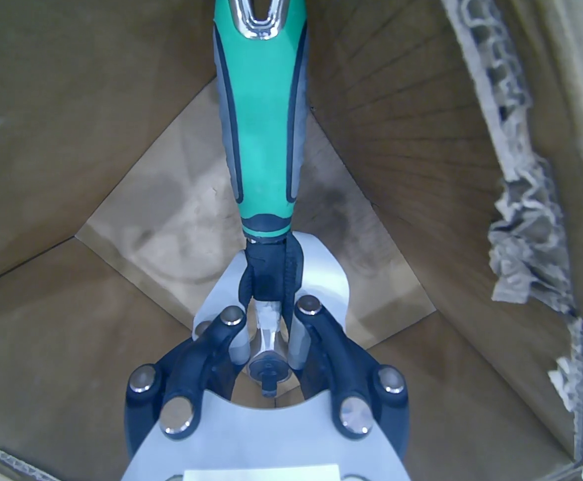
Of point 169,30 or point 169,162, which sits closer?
point 169,30

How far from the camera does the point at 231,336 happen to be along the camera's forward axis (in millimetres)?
80

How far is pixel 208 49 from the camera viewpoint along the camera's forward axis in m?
0.125

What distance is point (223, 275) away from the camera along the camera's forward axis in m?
0.104

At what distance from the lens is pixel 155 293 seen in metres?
0.227

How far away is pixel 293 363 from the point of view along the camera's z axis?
93mm

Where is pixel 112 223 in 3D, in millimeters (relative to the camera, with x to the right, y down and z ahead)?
(-156, -13, 198)

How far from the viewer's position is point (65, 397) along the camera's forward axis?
0.130 m

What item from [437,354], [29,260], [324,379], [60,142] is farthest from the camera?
[437,354]

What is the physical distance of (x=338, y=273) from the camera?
0.101 m

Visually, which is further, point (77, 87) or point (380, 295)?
point (380, 295)

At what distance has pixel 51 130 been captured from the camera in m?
0.084

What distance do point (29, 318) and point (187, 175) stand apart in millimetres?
140

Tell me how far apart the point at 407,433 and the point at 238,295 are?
0.068m

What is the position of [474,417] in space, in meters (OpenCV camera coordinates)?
(0.133, 0.128, 0.170)

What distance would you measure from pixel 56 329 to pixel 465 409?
298 mm

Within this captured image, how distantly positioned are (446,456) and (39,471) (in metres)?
0.248

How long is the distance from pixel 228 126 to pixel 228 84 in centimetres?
1.3

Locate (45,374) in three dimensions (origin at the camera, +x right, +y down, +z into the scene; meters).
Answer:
(-0.148, 0.081, 0.128)

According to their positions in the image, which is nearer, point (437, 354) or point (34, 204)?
point (34, 204)

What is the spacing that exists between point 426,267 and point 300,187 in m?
0.112

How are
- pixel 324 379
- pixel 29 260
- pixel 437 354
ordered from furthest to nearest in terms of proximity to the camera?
pixel 437 354
pixel 29 260
pixel 324 379

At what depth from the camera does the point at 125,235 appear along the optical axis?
0.203 meters
